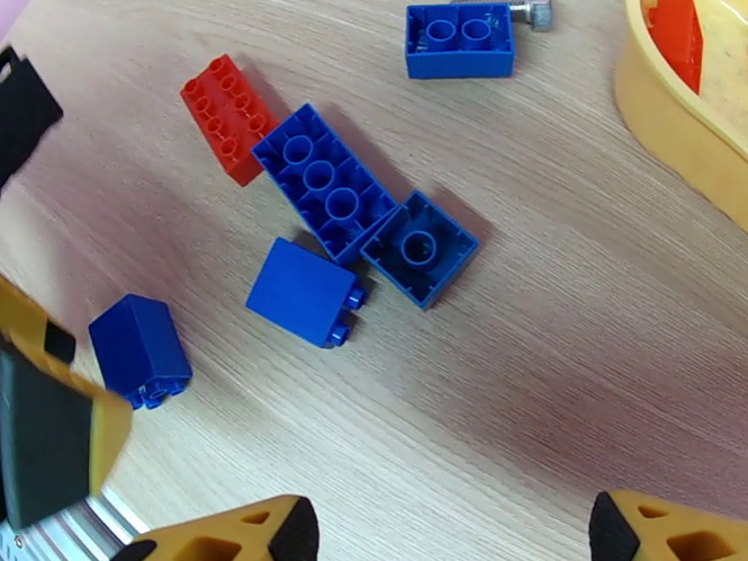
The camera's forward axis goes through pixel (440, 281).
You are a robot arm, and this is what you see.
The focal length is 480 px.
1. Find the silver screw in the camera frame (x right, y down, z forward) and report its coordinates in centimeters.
3.1, -13.5, 19.7
